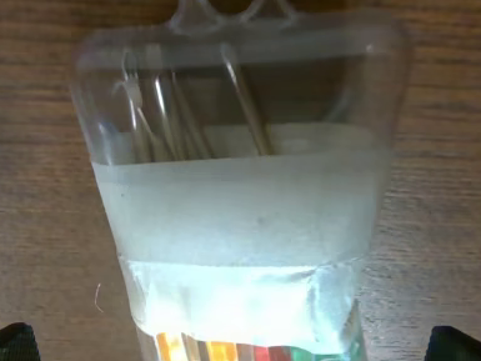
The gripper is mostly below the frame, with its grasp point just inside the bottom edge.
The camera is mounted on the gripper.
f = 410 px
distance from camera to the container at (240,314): 0.099 m
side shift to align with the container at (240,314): right 0.003 m
